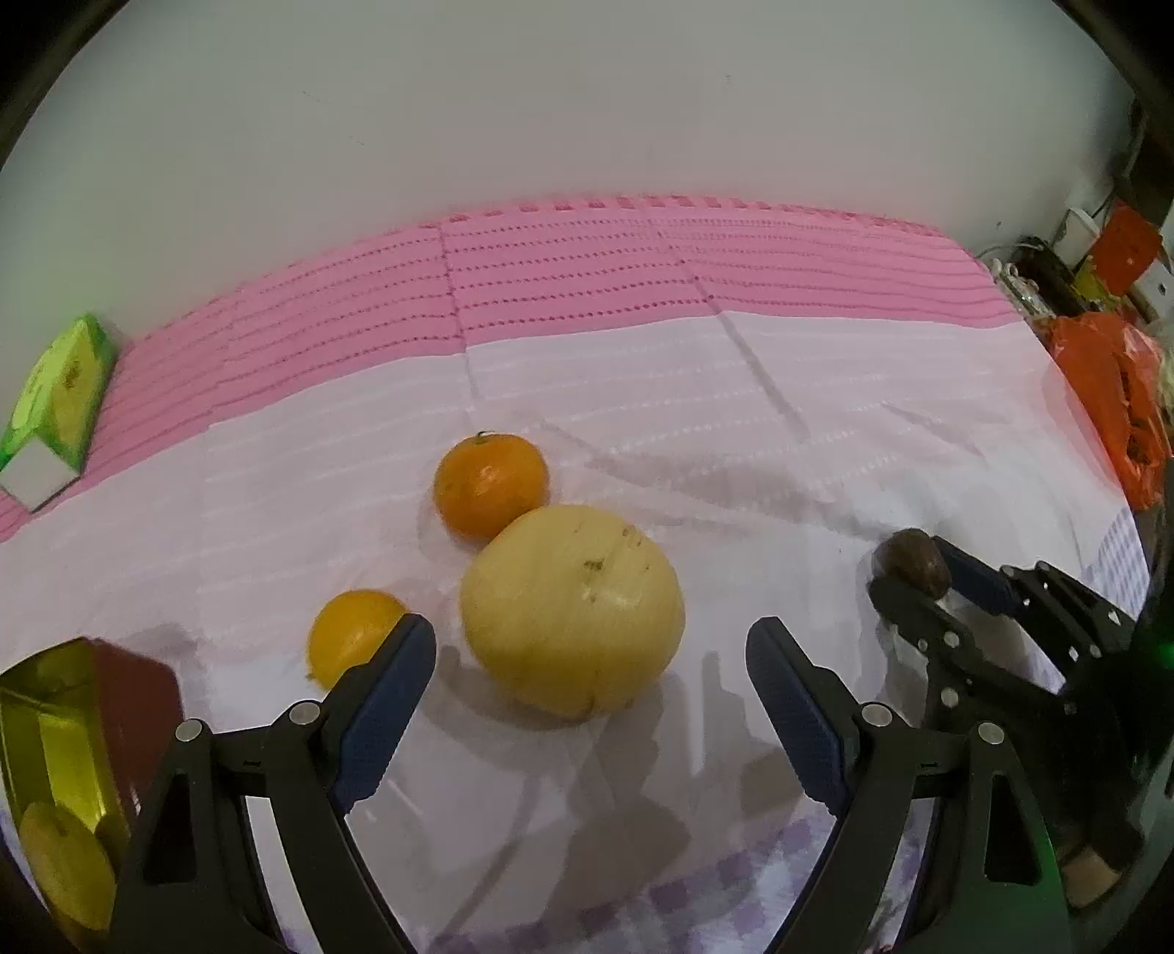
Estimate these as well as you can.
### With the gripper opened to 0.029 m, will the big pale-yellow round fruit at x=572, y=610 fit between the fingers? (Y/N)
N.

### What distance is there between the larger orange mandarin at x=491, y=483 and the small orange citrus at x=352, y=632 in m?
It comes to 0.062 m.

### I'd like the distance from the camera to the small orange citrus at x=352, y=632. (Unit: m)
Looks like 0.113 m.

### In three-dimensional space, how far apart are the pink-and-white woven cloth at x=735, y=381 and the big pale-yellow round fruit at x=572, y=610 in m?
My estimate is 0.152 m.

### Tell me how far into the scene the larger orange mandarin at x=491, y=483 sits, measured from the camera. (Unit: m)
0.138 m from the camera.

